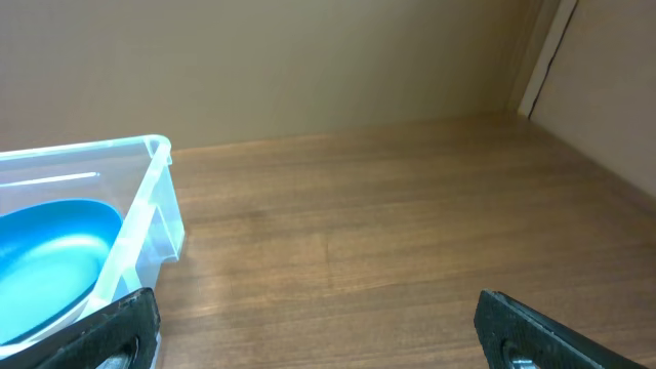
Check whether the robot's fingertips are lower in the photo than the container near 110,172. Yes
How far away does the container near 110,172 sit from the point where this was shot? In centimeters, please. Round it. Around 42 centimetres
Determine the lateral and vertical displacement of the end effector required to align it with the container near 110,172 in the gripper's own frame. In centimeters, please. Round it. Left 27 centimetres; down 9 centimetres
